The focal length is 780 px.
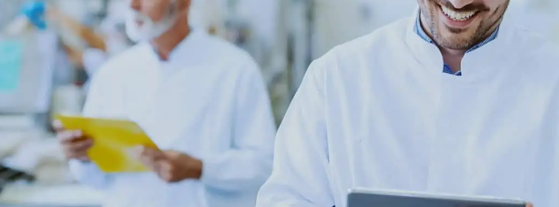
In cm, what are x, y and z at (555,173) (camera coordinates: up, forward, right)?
(-10, 104, 38)

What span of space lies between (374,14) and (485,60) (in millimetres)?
4392

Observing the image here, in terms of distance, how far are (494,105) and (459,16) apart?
14 cm

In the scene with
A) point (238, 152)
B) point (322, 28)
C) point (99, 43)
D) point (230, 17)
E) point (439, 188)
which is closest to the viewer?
point (439, 188)

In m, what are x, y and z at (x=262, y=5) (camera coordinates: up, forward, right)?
(0.40, 3.17, -0.07)

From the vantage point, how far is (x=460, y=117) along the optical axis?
1.07 m

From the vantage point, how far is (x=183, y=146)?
180 centimetres

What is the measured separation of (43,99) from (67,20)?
35cm

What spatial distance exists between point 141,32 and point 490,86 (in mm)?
1009

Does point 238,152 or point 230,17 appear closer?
point 238,152

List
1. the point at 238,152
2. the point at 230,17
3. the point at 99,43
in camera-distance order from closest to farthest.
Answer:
the point at 238,152
the point at 99,43
the point at 230,17

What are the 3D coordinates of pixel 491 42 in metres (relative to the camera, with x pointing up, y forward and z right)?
(0.09, 1.08, 0.30)

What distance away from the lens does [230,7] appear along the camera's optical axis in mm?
3649

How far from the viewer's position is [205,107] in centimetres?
182

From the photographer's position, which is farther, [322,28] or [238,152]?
[322,28]

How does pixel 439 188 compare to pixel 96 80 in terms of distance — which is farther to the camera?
pixel 96 80

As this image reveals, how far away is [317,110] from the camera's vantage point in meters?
1.13

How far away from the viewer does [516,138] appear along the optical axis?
1.04 m

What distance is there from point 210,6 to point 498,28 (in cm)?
119

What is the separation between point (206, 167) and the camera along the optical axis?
1.71 meters

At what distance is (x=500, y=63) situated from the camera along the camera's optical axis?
1088 mm

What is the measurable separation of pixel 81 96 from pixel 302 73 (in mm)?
1256

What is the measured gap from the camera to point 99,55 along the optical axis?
3.00m
